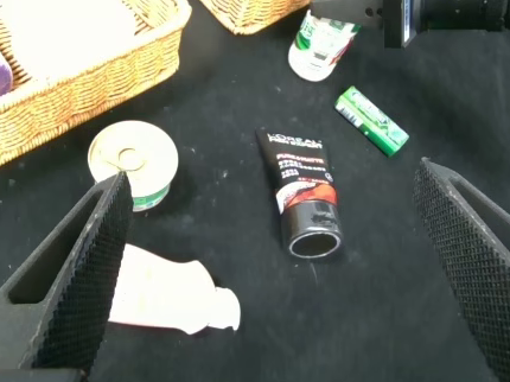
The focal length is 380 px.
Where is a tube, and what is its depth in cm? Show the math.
Pixel: (294, 156)
Edges: (276, 197), (332, 182)
Span in the image = sqrt((332 - 276)^2 + (197 - 182)^2) = 58 px
Real span ≈ 4.9 cm
Depth = focal length * real span / span in the image = 380 * 4.9 / 58 = 32.1 cm
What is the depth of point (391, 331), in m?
0.318
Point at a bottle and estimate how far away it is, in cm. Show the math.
Pixel: (169, 295)
Edges: (172, 328), (187, 262)
Span in the image = sqrt((187 - 172)^2 + (328 - 262)^2) = 68 px
Real span ≈ 4.6 cm
Depth = focal length * real span / span in the image = 380 * 4.6 / 68 = 25.7 cm
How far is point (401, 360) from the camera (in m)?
0.309
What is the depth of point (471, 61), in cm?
51.0
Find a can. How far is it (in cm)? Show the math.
Pixel: (132, 147)
Edges: (100, 133), (169, 187)
Span in the image = sqrt((169 - 100)^2 + (187 - 133)^2) = 88 px
Real span ≈ 6.7 cm
Depth = focal length * real span / span in the image = 380 * 6.7 / 88 = 28.9 cm
